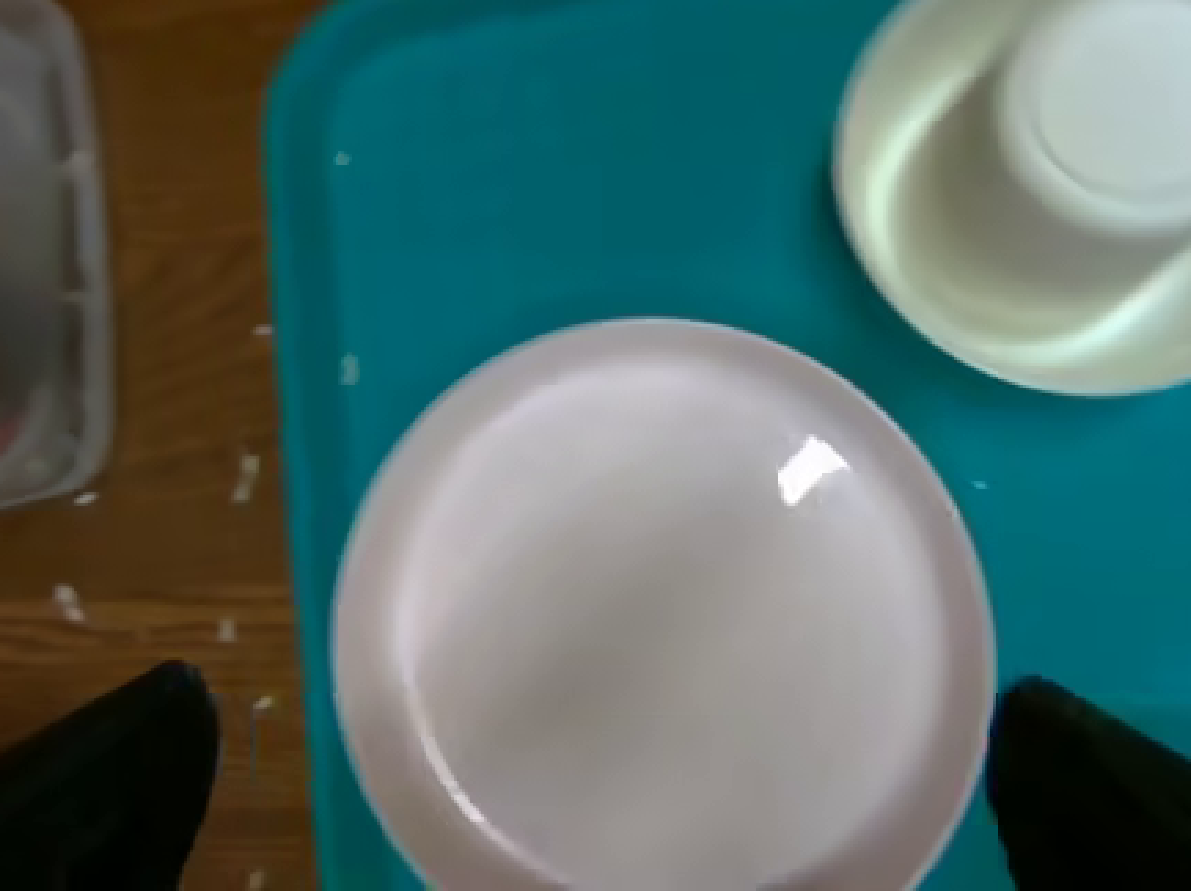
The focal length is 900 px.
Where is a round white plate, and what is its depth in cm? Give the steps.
Location: (667, 628)
Edges: (336, 606), (986, 606)
Span in pixels = 986 - 336 = 650 px
True span ≈ 18.8 cm
Distance from the camera = focal length * true span / span in pixels = 900 * 18.8 / 650 = 26.0 cm
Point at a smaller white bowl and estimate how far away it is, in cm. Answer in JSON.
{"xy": [1101, 284], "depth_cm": 20.6}
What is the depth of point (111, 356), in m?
0.317
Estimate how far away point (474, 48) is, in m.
0.303
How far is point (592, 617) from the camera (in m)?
0.269
